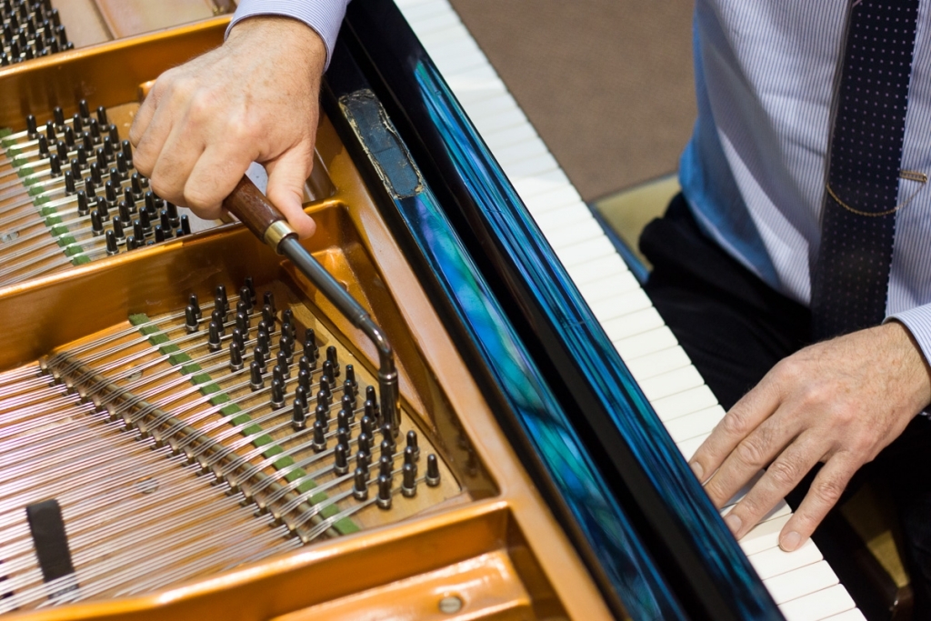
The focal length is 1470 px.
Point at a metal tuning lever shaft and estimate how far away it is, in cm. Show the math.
Position in the image: (320, 279)
Edge pixels: (240, 181), (398, 428)
Apparent span = sqrt((398 - 240)**2 + (428 - 181)**2) = 293 px
True span ~ 17.8 cm
Depth = focal length * true span / apparent span = 1470 * 17.8 / 293 = 89.3 cm
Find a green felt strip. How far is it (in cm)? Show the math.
Position in the image: (239, 419)
Edge pixels: (131, 315), (356, 531)
Apparent span = sqrt((356 - 131)**2 + (531 - 315)**2) = 312 px
True span ~ 19.9 cm
Depth = focal length * true span / apparent span = 1470 * 19.9 / 312 = 93.8 cm
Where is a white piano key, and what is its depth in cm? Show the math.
Position in the image: (802, 582)
Edge pixels: (769, 592), (835, 574)
Apparent span = sqrt((835 - 769)**2 + (592 - 574)**2) = 68 px
True span ~ 4.2 cm
Depth = focal length * true span / apparent span = 1470 * 4.2 / 68 = 90.8 cm
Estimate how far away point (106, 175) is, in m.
1.050
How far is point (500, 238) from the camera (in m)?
0.946
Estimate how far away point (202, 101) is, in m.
0.951
